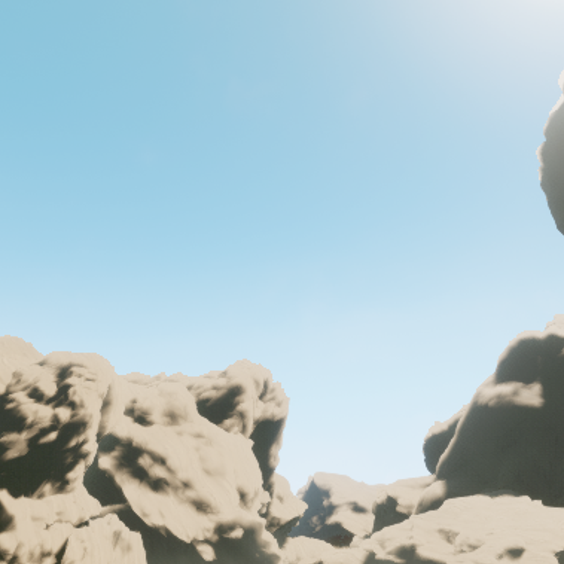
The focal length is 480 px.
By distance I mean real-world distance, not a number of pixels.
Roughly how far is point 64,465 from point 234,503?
2891cm

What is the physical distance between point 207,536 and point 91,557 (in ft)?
69.2

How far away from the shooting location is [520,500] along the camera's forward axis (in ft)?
261

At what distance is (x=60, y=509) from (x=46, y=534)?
13.0 ft

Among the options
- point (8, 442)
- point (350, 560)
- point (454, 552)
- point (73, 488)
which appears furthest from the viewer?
point (350, 560)

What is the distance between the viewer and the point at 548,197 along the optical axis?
127 ft

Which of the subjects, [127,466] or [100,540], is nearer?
[100,540]

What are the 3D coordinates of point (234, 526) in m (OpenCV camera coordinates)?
(-7.61, 34.26, 72.08)

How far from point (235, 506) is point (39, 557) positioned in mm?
31491

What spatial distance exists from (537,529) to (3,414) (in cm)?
6778

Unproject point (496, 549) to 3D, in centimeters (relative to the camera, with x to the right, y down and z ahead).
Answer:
(2487, 3142, 6431)

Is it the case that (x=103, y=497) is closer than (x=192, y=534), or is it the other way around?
(x=192, y=534)

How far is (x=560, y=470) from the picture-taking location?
87.0 m

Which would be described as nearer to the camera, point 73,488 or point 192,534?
point 73,488

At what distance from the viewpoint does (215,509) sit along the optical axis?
74.1 meters

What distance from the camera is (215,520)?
72272mm

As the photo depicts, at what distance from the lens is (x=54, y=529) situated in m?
52.5

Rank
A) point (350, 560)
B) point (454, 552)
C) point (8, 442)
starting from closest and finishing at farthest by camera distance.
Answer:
point (8, 442), point (454, 552), point (350, 560)

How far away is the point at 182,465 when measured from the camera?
78913mm

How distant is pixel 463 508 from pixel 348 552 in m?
18.3

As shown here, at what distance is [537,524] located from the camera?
6775 centimetres

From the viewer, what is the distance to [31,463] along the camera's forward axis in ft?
182

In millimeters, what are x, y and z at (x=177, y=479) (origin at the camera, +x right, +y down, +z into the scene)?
(-17101, 30397, 77167)
